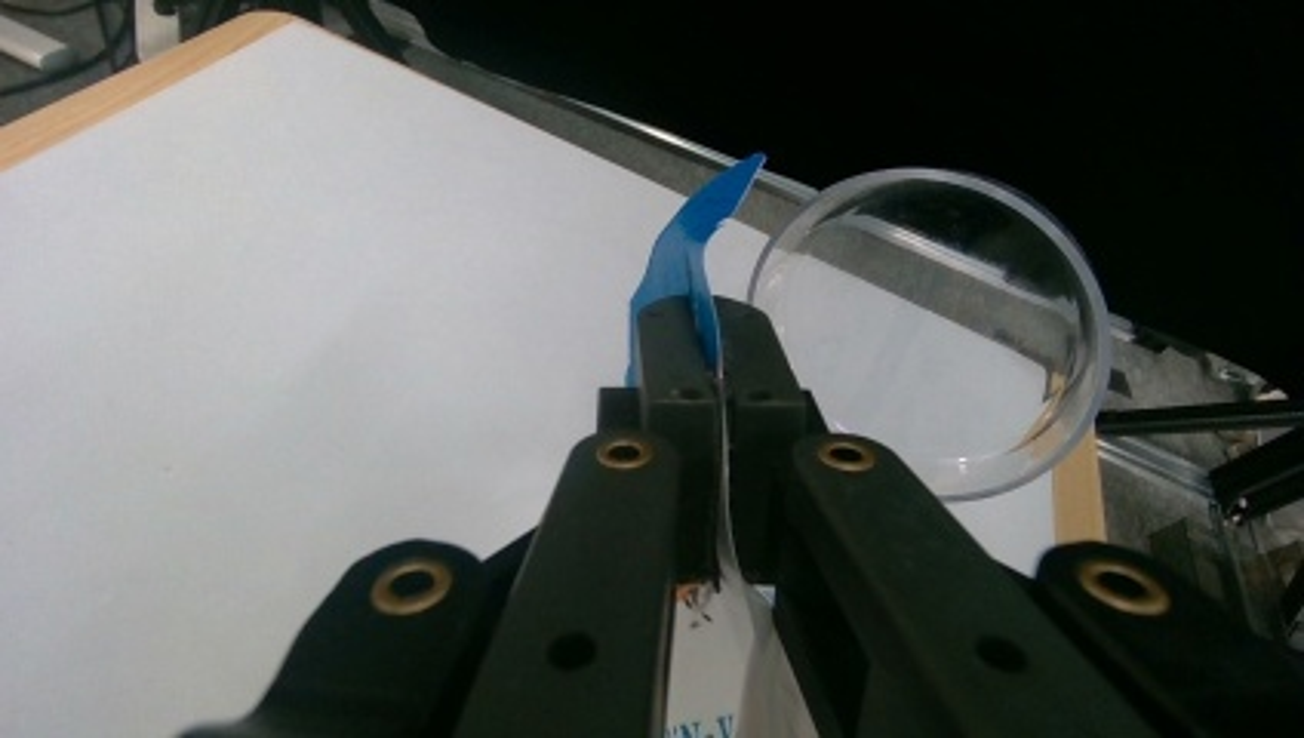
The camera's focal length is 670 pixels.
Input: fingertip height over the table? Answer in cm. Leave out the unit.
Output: 16
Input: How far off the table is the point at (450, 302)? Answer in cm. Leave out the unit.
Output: 0
